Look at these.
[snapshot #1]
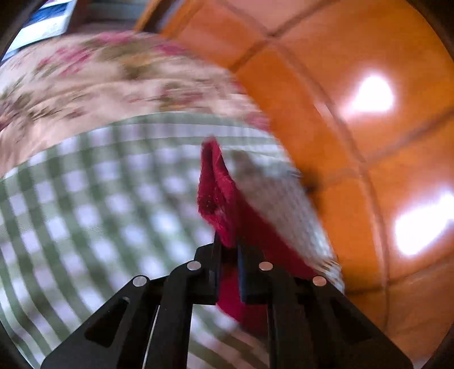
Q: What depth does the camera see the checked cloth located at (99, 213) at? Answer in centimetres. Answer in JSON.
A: {"answer_cm": 11.7}
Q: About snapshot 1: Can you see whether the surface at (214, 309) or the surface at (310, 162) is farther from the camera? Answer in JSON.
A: {"answer": "surface at (310, 162)"}
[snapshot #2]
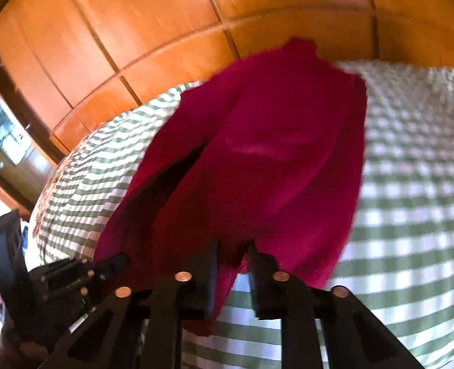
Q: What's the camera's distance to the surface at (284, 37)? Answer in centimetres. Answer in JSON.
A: {"answer_cm": 38.9}
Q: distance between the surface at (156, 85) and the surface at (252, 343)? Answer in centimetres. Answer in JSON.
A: {"answer_cm": 69.1}
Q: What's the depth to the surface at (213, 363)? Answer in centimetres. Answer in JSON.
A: {"answer_cm": 12.1}
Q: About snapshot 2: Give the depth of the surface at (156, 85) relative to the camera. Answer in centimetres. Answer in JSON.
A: {"answer_cm": 56.9}
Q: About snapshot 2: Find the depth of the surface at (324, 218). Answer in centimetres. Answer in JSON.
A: {"answer_cm": 14.6}
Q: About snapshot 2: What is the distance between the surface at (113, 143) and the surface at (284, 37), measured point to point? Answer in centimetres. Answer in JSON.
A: {"answer_cm": 50.2}
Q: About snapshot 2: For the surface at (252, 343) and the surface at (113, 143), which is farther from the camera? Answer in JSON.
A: {"answer": "surface at (113, 143)"}
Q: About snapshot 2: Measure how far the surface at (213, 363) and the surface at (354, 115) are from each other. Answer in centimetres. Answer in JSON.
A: {"answer_cm": 31.0}
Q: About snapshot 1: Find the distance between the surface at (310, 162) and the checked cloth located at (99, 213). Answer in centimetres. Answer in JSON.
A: {"answer_cm": 44.7}
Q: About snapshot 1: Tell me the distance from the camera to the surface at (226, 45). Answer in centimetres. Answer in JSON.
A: {"answer_cm": 40.7}
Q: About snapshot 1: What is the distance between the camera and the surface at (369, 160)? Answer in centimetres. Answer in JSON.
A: {"answer_cm": 31.0}
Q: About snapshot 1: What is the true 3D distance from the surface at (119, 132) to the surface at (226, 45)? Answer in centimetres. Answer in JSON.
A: {"answer_cm": 49.1}
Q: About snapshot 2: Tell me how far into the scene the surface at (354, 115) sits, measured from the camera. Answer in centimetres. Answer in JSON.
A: {"answer_cm": 19.9}
